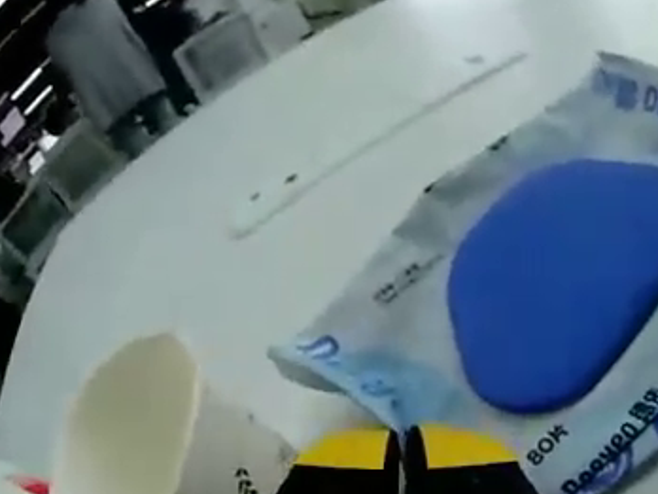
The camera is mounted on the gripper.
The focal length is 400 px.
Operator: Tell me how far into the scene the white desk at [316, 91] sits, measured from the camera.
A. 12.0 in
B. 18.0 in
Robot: B. 18.0 in
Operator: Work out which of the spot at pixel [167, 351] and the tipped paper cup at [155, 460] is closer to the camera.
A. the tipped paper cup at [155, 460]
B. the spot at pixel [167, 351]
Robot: A. the tipped paper cup at [155, 460]
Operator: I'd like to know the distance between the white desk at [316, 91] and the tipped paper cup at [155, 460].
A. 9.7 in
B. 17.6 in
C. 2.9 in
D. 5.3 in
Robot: B. 17.6 in
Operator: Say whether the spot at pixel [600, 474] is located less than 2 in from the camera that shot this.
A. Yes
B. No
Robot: B. No
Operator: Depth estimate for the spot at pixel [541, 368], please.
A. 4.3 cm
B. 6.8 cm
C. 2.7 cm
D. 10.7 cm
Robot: D. 10.7 cm
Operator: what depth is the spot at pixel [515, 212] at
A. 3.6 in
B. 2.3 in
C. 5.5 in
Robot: C. 5.5 in
